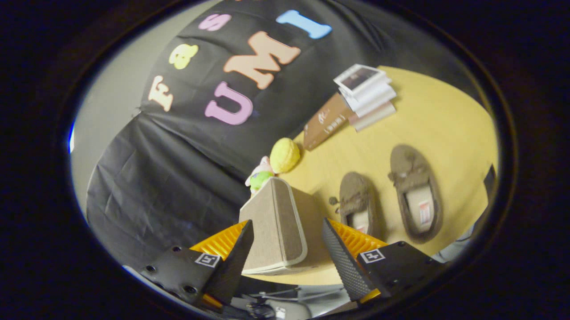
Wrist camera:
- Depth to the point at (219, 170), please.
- The point at (219, 170) sits about 116.0cm away.
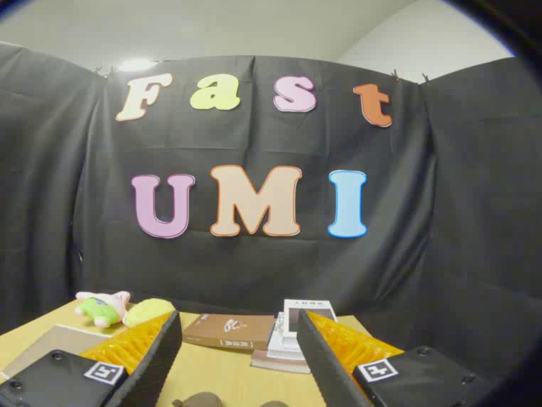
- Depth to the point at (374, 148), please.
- The point at (374, 148) sits about 99.7cm away.
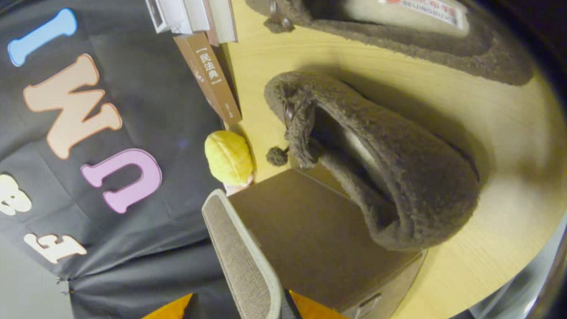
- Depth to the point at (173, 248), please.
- The point at (173, 248) sits about 115.1cm away.
